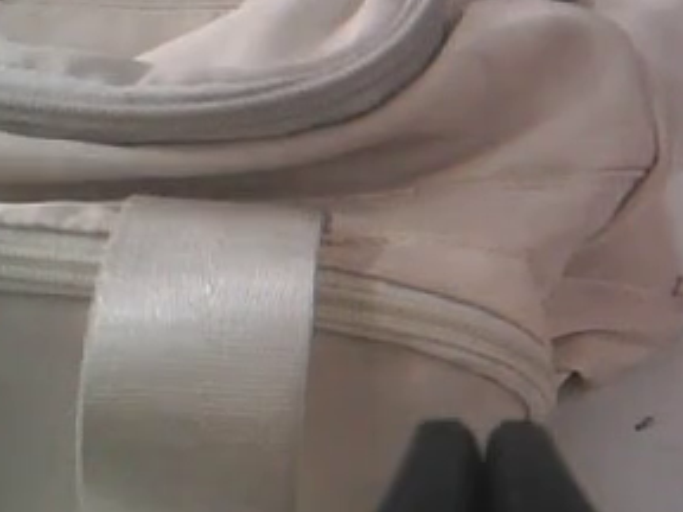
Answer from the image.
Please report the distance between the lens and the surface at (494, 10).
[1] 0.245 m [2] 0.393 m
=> 1
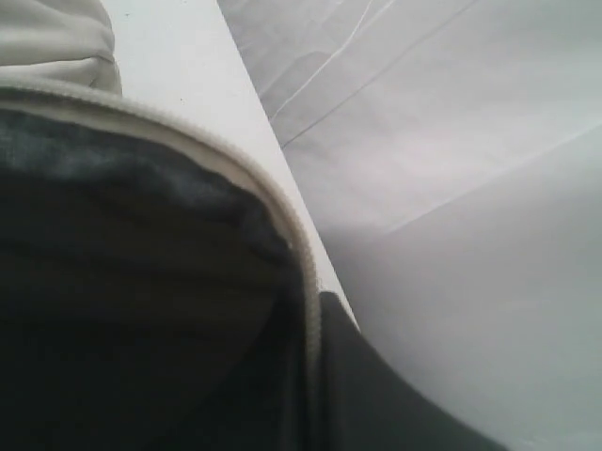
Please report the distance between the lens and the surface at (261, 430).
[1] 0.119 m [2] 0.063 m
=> 2
